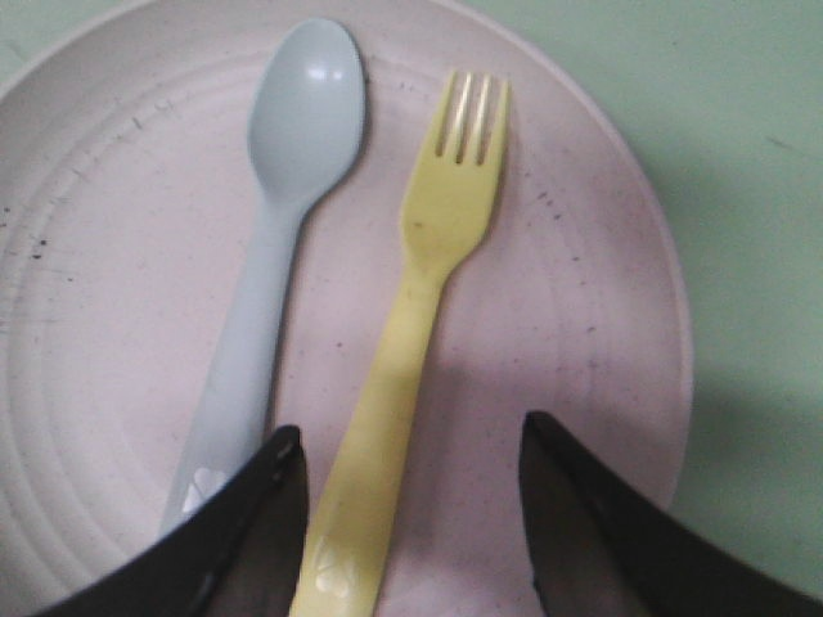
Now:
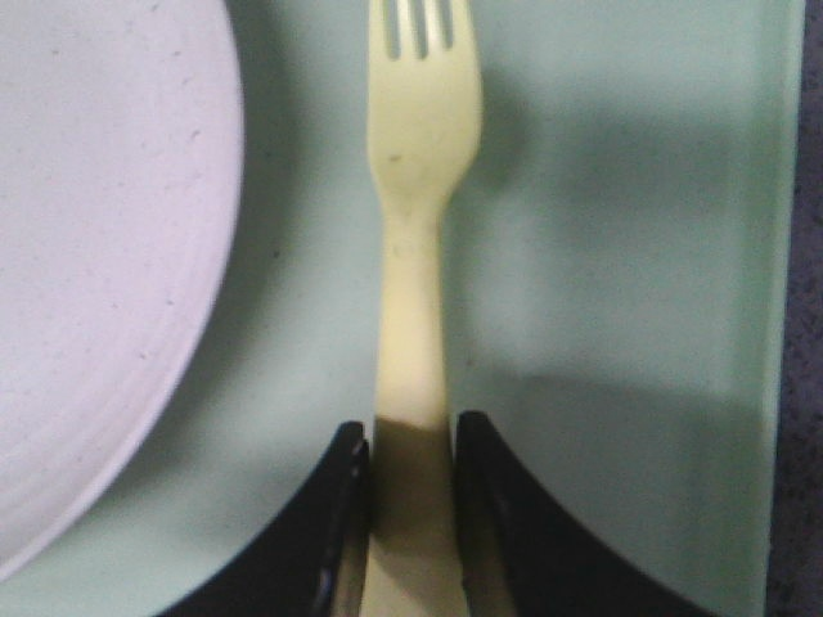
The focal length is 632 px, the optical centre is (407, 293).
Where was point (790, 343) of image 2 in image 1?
out of view
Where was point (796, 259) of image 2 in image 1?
out of view
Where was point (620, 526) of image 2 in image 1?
out of view
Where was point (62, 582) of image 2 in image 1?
out of view
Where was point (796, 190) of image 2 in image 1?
out of view
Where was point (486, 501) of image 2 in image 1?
on the gripper
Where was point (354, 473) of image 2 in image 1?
on the gripper
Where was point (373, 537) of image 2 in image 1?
on the gripper
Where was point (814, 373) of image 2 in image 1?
out of view
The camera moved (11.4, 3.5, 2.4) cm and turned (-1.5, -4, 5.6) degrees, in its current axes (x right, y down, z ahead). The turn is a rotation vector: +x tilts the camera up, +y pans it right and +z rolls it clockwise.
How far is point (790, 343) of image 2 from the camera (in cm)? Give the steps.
Match in image 1: out of view, so can't triangulate
Estimated depth ≈ 14.2 cm
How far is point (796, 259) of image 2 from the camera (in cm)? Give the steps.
Match in image 1: out of view, so can't triangulate
Estimated depth ≈ 14.5 cm
